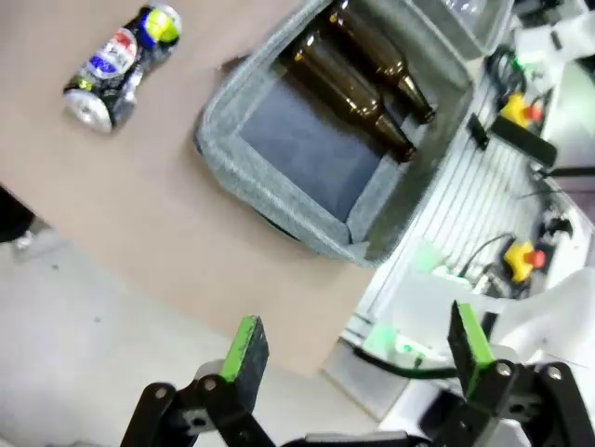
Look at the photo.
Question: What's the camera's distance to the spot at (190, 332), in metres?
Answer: 1.190

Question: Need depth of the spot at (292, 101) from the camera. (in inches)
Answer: 13.9

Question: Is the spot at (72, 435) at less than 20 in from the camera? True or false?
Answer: false

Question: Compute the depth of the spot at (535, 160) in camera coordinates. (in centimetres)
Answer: 55.3

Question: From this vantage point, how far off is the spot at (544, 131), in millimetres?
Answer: 723

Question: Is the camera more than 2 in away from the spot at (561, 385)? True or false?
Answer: true

